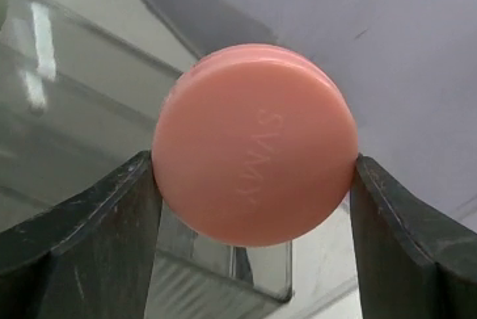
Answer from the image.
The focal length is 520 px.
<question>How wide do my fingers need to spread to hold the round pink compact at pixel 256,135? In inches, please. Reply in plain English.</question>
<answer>Side to side, the width of the round pink compact at pixel 256,135 is about 2.2 in.</answer>
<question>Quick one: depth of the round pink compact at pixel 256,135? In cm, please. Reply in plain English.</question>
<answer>The round pink compact at pixel 256,135 has a depth from the camera of 13.7 cm.</answer>
